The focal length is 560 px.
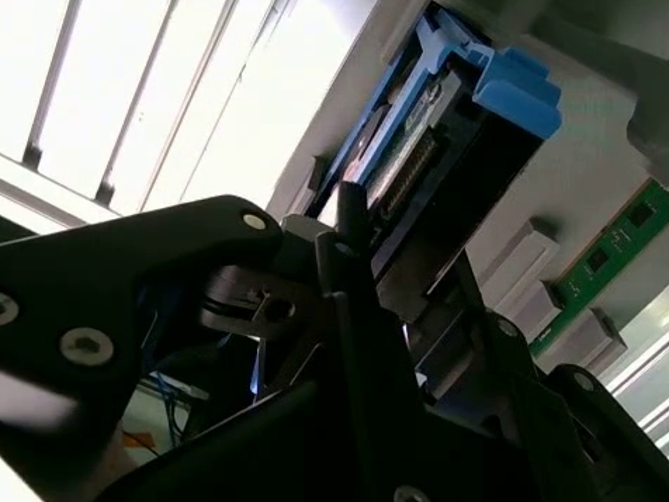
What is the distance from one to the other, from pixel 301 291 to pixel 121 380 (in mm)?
48

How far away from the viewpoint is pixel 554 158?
26.4cm

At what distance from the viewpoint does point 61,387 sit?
0.207 feet

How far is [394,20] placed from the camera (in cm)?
24.4

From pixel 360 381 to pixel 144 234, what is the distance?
0.04 metres

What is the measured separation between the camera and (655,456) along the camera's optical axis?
0.343 ft

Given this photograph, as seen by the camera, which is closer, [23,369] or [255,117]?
[23,369]

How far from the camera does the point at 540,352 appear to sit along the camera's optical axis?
0.28 meters

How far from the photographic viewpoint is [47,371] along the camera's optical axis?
64mm

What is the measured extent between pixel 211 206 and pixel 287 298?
2.4 centimetres

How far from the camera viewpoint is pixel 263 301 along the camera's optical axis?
10.9 cm

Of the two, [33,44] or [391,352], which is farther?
[33,44]

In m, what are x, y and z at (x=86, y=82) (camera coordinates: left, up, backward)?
(0.119, 0.081, -0.272)

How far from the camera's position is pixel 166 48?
26.2 cm

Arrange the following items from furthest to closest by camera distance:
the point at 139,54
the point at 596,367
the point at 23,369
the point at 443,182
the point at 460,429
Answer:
the point at 596,367 > the point at 139,54 > the point at 443,182 > the point at 460,429 > the point at 23,369

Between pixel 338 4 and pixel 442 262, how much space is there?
163 millimetres

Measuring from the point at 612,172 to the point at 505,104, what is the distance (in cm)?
18.5

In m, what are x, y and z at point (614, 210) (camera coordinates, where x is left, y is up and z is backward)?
(-0.140, 0.020, -0.274)

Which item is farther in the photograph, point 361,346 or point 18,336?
point 361,346

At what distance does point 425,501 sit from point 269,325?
54 millimetres

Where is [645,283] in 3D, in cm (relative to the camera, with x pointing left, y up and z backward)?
(-16.7, -1.7, -29.3)

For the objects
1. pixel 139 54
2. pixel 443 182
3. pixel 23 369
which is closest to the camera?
pixel 23 369

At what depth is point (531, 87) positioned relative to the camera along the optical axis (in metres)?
0.11
